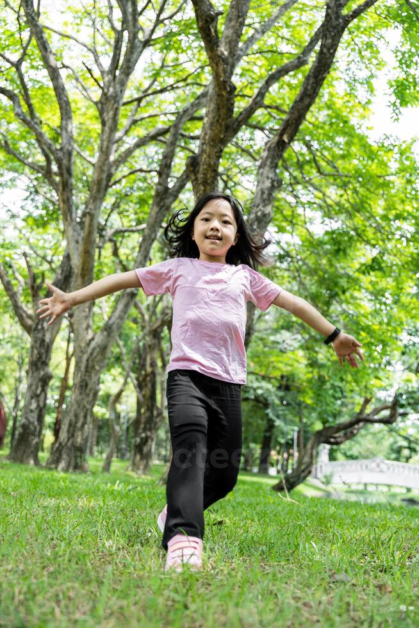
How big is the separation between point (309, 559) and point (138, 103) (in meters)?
9.79

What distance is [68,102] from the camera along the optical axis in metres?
9.42

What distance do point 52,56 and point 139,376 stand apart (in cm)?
1060

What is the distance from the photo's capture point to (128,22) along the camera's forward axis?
868 cm

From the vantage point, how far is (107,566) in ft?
7.74

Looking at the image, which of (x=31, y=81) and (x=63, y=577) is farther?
(x=31, y=81)

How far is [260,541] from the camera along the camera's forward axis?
3230mm

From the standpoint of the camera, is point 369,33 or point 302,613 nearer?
point 302,613

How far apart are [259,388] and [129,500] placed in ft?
62.8

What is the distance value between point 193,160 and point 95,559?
5.93m

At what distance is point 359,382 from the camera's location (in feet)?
39.9

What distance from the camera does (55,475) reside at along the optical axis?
8.26m

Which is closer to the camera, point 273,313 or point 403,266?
point 403,266

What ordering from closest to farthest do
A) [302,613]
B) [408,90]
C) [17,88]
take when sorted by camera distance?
[302,613], [408,90], [17,88]

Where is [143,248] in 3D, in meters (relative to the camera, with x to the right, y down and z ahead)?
(-1.07, -1.07, 9.60)

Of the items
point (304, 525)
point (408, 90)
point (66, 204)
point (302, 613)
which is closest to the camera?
point (302, 613)

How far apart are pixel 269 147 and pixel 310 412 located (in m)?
19.9

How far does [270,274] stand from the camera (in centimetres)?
1254

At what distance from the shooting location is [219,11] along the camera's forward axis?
20.5 ft

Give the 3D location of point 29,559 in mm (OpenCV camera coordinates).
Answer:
(-723, 988, 2363)

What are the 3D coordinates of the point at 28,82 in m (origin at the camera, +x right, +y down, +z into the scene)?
(-3.68, -4.69, 11.94)

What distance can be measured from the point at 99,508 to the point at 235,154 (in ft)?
34.0

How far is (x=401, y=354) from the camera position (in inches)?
595
